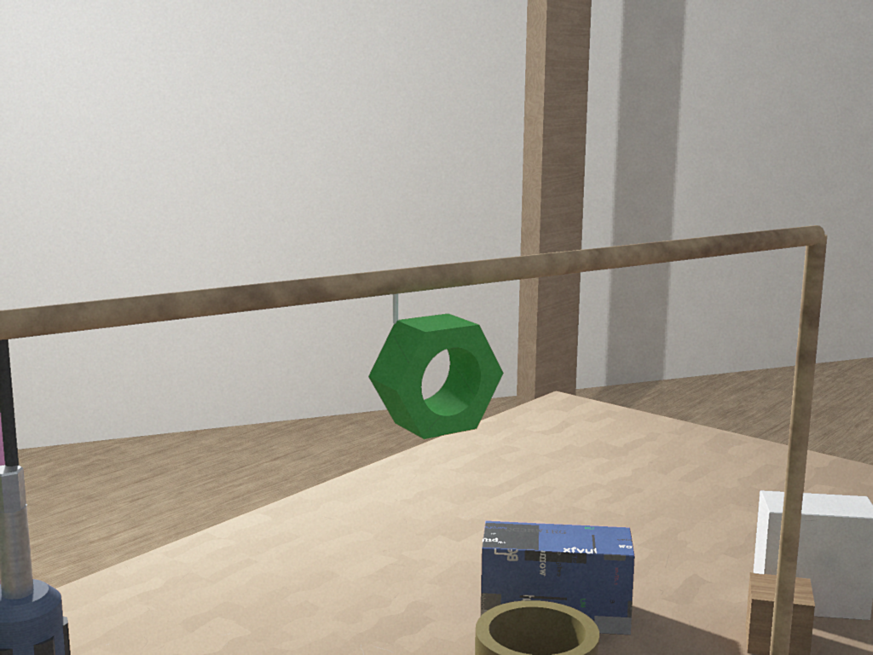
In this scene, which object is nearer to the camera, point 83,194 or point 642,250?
point 642,250

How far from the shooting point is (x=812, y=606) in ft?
3.029

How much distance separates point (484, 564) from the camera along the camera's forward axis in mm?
970

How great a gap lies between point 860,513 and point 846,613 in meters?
0.093

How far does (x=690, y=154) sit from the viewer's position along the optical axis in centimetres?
378.0

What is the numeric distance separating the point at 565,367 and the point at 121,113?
140.7cm

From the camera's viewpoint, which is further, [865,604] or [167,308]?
[865,604]

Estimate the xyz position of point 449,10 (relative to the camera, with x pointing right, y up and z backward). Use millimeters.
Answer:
(40, 947, -3371)

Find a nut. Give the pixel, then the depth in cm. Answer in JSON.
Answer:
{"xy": [459, 385], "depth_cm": 34.0}

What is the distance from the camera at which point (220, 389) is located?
3386mm

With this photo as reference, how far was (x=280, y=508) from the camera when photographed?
123.4 centimetres

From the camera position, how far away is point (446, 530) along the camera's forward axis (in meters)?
1.181

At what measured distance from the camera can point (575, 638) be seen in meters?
0.908

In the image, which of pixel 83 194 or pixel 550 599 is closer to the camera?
pixel 550 599

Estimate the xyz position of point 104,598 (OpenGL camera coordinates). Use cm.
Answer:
(-30.3, -24.7, -103.0)

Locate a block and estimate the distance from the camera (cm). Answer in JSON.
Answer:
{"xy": [764, 615], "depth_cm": 93.5}

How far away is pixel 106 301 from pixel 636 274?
3612 mm

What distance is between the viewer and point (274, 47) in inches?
126.49

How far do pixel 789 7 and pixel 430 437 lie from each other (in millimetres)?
3823
